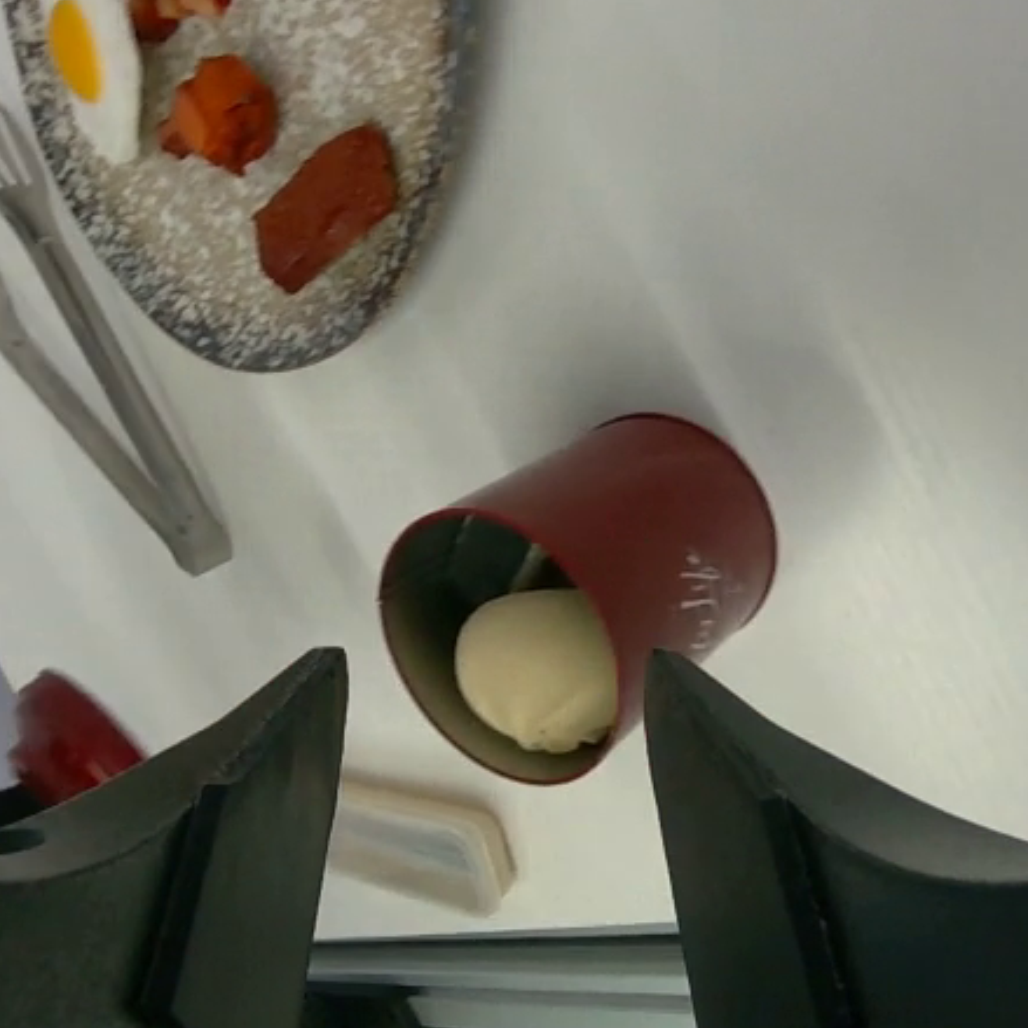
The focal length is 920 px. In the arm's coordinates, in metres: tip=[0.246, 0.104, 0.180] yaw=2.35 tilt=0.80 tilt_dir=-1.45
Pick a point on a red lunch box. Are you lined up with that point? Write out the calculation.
Red lunch box: at (682, 532)
Where the gripper would land if lowered straight down: (861, 435)
Gap right in the image ≈ -0.030 m
Gap up in the image ≈ -0.022 m
Image right, in the arm's axes = (cos(yaw), sin(yaw)) = (cos(2.35), sin(2.35)) = (-0.703, 0.711)
Image up, in the arm's axes = (-sin(yaw), cos(yaw)) = (-0.711, -0.703)
Move = gap right × image right + gap up × image up = -0.030 × (-0.703, 0.711) + (-0.022) × (-0.711, -0.703) = (0.037, -0.006) m
Target = tip + move = (0.246, 0.104) + (0.037, -0.006) = (0.283, 0.098) m
Distance to move = √(0.037² + (-0.006)²) = 0.037 m
Lined up (within 0.02 m)? 0.037 ≥ 0.02, so no
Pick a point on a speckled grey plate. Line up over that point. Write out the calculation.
Speckled grey plate: at (331, 76)
Where the gripper would land if lowered straight down: (861, 435)
Gap right in the image ≈ -0.199 m
Gap up in the image ≈ 0.103 m
Image right, in the arm's axes = (cos(yaw), sin(yaw)) = (cos(2.35), sin(2.35)) = (-0.703, 0.711)
Image up, in the arm's axes = (-sin(yaw), cos(yaw)) = (-0.711, -0.703)
Move = gap right × image right + gap up × image up = -0.199 × (-0.703, 0.711) + 0.103 × (-0.711, -0.703) = (0.067, -0.214) m
Target = tip + move = (0.246, 0.104) + (0.067, -0.214) = (0.313, -0.110) m
Distance to move = √(0.067² + (-0.214)²) = 0.224 m
Lined up before moving (within 0.02 m)? 0.224 ≥ 0.02, so no
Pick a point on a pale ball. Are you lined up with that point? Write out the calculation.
Pale ball: at (537, 666)
Where the gripper would land if lowered straight down: (861, 435)
Gap right in the image ≈ -0.049 m
Gap up in the image ≈ -0.053 m
Image right, in the arm's axes = (cos(yaw), sin(yaw)) = (cos(2.35), sin(2.35)) = (-0.703, 0.711)
Image up, in the arm's axes = (-sin(yaw), cos(yaw)) = (-0.711, -0.703)
Move = gap right × image right + gap up × image up = -0.049 × (-0.703, 0.711) + (-0.053) × (-0.711, -0.703) = (0.072, 0.002) m
Target = tip + move = (0.246, 0.104) + (0.072, 0.002) = (0.318, 0.106) m
Distance to move = √(0.072² + 0.002²) = 0.072 m
Lined up (within 0.02 m)? 0.072 ≥ 0.02, so no
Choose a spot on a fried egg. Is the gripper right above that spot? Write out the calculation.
Fried egg: at (97, 48)
Where the gripper would land if lowered straight down: (861, 435)
Gap right in the image ≈ -0.310 m
Gap up in the image ≈ 0.118 m
Image right, in the arm's axes = (cos(yaw), sin(yaw)) = (cos(2.35), sin(2.35)) = (-0.703, 0.711)
Image up, in the arm's axes = (-sin(yaw), cos(yaw)) = (-0.711, -0.703)
Move = gap right × image right + gap up × image up = -0.310 × (-0.703, 0.711) + 0.118 × (-0.711, -0.703) = (0.134, -0.303) m
Target = tip + move = (0.246, 0.104) + (0.134, -0.303) = (0.380, -0.199) m
Distance to move = √(0.134² + (-0.303)²) = 0.331 m
Lined up (within 0.02 m)? 0.331 ≥ 0.02, so no
